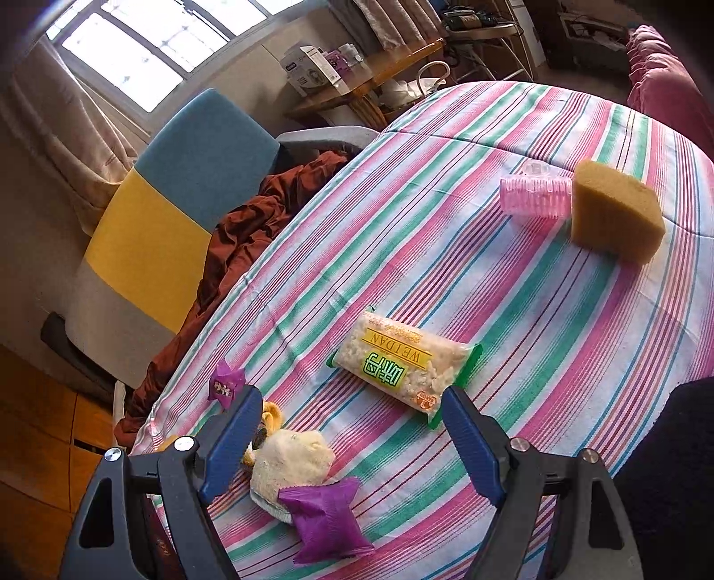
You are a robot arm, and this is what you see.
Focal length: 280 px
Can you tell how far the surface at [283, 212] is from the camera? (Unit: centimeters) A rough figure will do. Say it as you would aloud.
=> Fifty-five centimetres.
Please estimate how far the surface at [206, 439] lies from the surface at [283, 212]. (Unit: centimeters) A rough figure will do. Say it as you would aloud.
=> Fifty-five centimetres.
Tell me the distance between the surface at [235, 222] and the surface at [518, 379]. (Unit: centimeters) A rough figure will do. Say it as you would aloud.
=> Fifty-six centimetres.
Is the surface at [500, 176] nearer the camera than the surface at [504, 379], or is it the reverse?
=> The surface at [504, 379].
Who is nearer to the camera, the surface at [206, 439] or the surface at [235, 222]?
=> The surface at [206, 439].
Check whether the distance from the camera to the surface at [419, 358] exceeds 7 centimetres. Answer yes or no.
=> Yes.
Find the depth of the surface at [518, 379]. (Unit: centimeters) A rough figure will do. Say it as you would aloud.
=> Fifteen centimetres.
